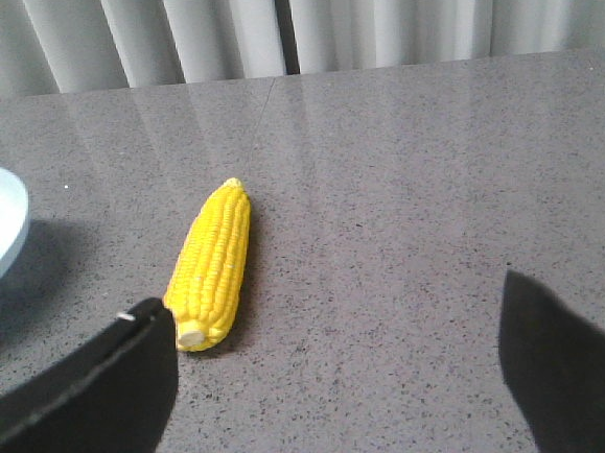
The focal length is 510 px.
To fit around the cob, the fingers should spread forty-five millimetres.
From the viewpoint of this photo, the plate is three hundred seventy-six millimetres away.
